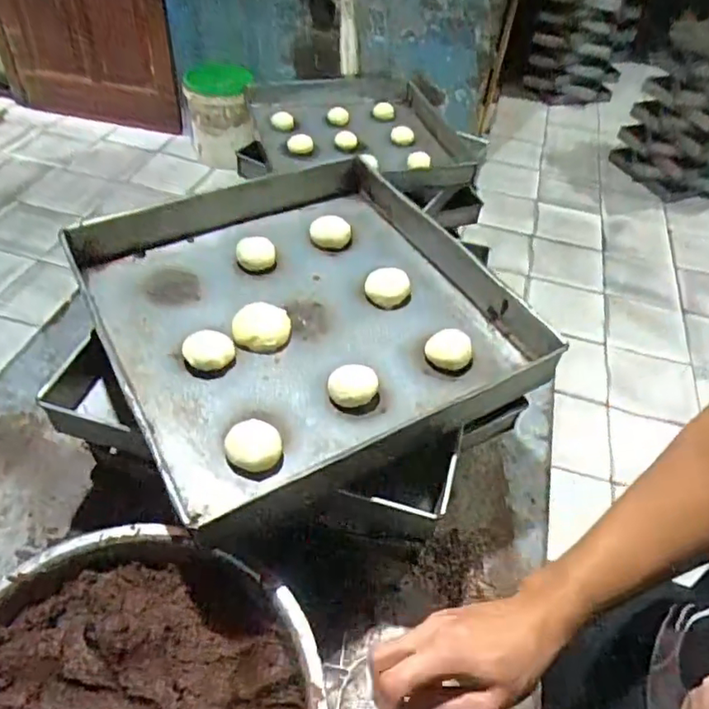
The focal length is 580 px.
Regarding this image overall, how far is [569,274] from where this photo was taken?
2623 millimetres

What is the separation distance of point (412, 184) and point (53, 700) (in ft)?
3.664

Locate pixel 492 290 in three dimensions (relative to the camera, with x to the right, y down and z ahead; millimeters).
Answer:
(173, -80, 723)

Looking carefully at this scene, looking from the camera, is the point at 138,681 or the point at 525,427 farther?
the point at 525,427

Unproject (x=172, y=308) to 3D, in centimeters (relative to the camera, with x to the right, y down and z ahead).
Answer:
(-23.6, -6.0, 74.5)

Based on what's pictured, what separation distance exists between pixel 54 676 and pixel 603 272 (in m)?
2.733

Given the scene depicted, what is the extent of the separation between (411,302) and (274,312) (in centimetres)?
18.6

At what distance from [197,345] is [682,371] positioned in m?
2.119

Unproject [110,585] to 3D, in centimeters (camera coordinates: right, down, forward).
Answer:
(-23.9, 22.6, 56.3)

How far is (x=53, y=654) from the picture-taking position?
518 millimetres

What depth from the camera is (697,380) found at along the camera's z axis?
7.193ft

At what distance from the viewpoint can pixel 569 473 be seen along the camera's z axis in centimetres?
180.8

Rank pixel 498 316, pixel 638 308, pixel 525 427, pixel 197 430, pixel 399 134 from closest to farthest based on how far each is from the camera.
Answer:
pixel 197 430 < pixel 498 316 < pixel 525 427 < pixel 399 134 < pixel 638 308

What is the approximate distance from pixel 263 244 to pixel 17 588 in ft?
1.592

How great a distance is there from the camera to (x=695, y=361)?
2.259 meters

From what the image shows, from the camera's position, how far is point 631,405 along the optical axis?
6.549 feet

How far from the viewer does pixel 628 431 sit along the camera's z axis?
6.282ft

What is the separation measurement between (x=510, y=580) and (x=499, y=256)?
215.4 centimetres

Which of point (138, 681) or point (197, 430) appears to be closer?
point (138, 681)

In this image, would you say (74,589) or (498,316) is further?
(498,316)

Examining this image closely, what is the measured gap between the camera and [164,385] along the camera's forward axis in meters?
0.647

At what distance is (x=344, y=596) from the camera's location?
2.189ft

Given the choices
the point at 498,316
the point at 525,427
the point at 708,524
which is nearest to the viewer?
the point at 708,524
